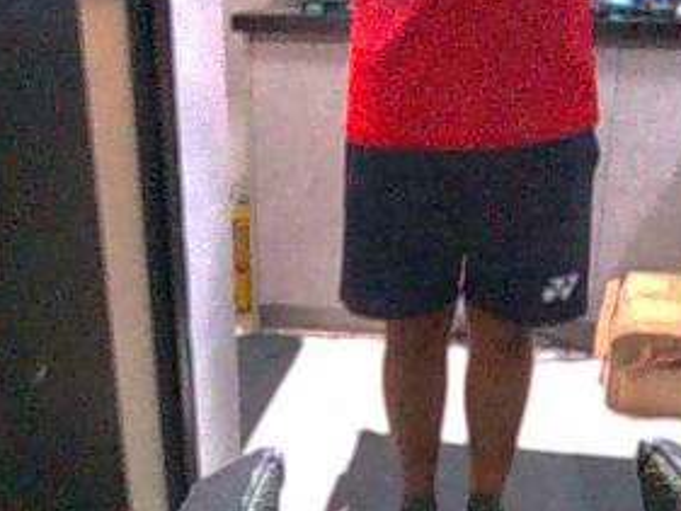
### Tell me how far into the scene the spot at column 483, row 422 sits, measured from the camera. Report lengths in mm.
It's roughly 1508 mm from the lens.

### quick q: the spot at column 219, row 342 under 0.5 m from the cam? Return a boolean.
false

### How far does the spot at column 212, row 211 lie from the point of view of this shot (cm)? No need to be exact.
Around 122 cm.

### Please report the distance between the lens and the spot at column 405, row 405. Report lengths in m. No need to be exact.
Approximately 1.49 m.

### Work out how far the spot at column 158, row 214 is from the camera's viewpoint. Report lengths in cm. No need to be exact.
About 109 cm.

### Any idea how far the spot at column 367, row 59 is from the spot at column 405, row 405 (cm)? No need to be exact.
Around 52 cm, point to point.

